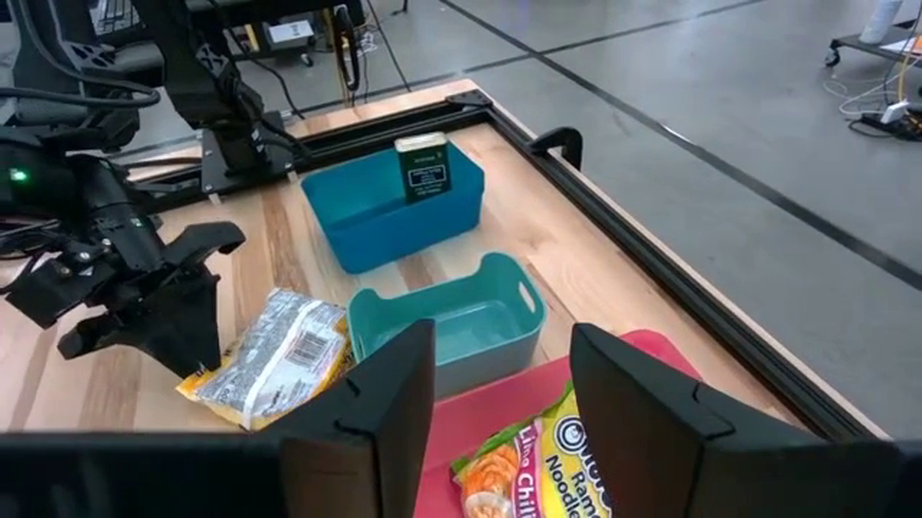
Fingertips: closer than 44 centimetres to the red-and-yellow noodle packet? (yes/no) yes
